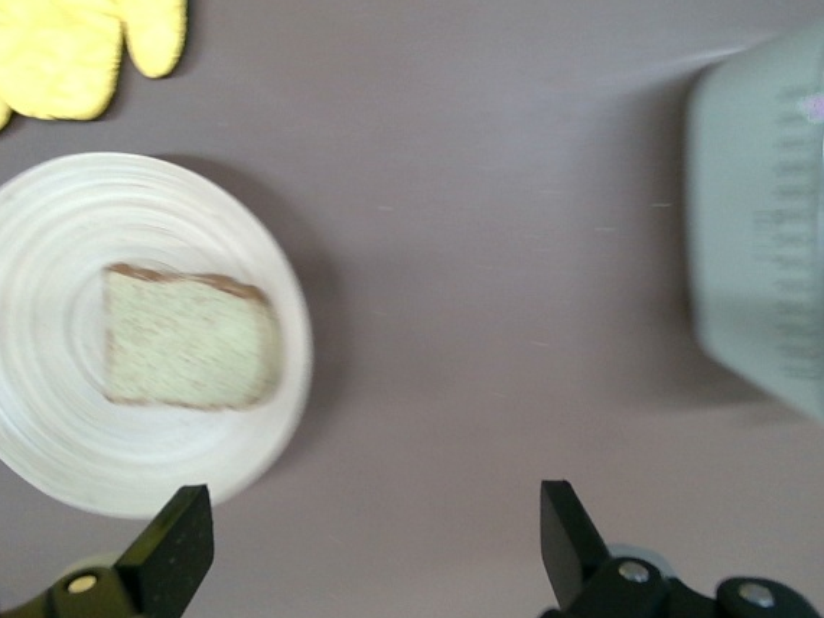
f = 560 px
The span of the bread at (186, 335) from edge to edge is 0.147m.
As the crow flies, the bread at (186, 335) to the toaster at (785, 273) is 0.427m.
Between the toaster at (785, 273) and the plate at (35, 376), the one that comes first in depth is the toaster.
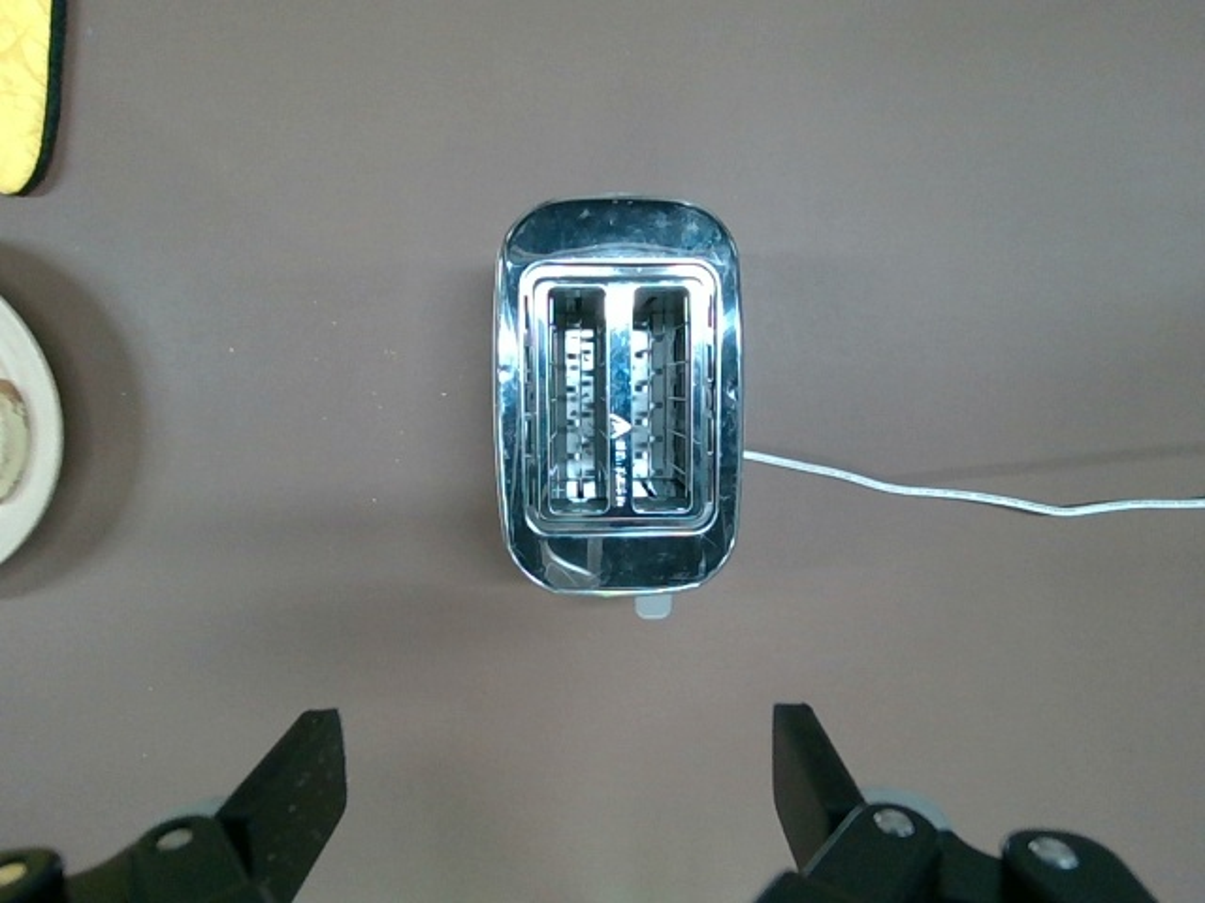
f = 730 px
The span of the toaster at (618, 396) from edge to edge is 0.155m.
